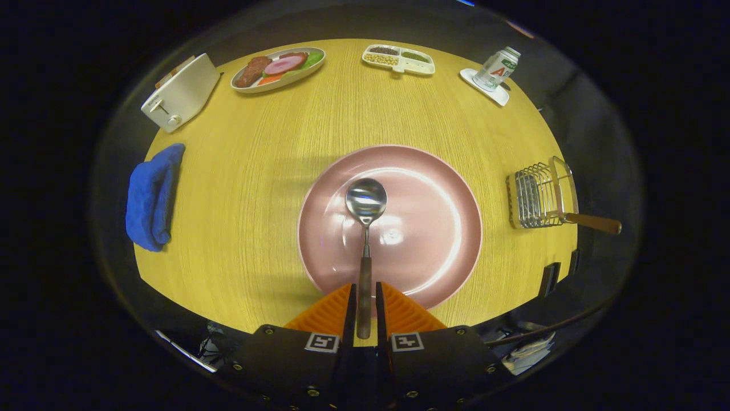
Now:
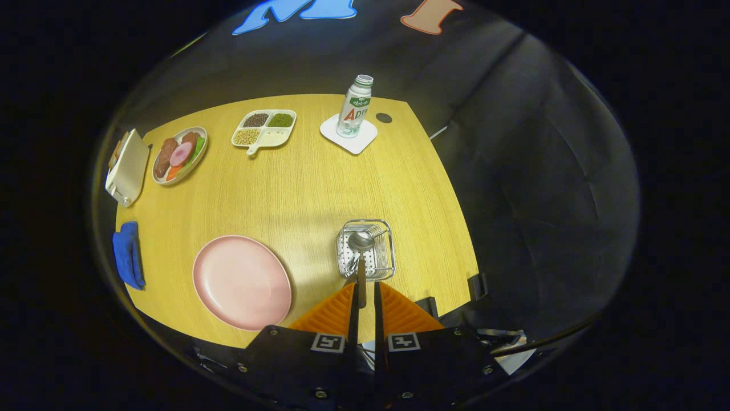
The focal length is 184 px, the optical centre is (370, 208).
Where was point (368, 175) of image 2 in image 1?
[514, 128]
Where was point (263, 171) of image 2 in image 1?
[414, 92]
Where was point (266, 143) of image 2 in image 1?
[411, 68]
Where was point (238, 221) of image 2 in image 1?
[391, 134]
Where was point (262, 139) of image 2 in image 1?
[404, 65]
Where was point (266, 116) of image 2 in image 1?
[395, 51]
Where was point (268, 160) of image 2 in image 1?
[417, 84]
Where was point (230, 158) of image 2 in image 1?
[362, 73]
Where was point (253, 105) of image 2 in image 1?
[373, 42]
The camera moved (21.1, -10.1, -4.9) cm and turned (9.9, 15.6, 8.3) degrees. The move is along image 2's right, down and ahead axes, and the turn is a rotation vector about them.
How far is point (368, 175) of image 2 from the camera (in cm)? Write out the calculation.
Match in image 1: (514, 128)
Lens distortion: too large to triangulate
Estimated depth: about 43.7 cm
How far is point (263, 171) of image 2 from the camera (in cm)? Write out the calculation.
Match in image 1: (414, 92)
Lens distortion: too large to triangulate
Estimated depth: about 35.2 cm
